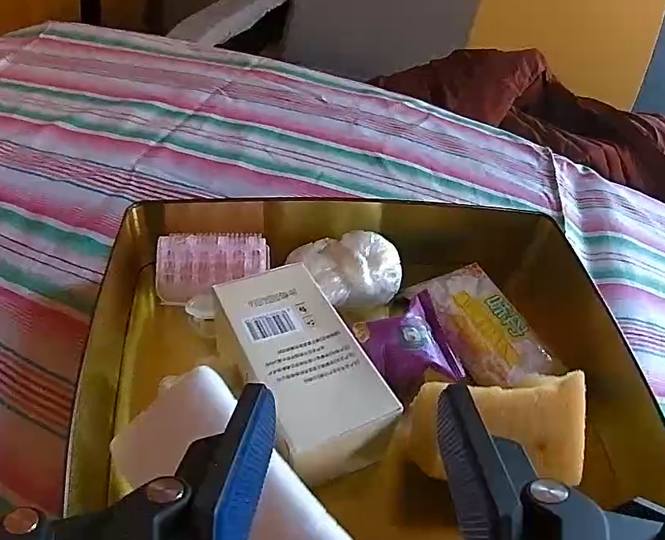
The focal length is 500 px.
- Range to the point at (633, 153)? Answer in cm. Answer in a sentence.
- Its depth is about 55.7 centimeters.
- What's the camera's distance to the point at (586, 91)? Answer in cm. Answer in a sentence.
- It's about 87.0 centimeters away.
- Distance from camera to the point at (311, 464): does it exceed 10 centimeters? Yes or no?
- Yes
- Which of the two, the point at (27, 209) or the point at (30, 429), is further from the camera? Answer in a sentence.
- My answer is the point at (27, 209).
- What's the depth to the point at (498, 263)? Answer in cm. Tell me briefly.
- Approximately 33.5 centimeters.
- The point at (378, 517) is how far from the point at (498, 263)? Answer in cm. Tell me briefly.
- About 19.6 centimeters.
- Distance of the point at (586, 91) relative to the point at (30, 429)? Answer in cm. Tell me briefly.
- Somewhere around 104.3 centimeters.
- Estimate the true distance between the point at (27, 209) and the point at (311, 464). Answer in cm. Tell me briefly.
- Roughly 29.3 centimeters.
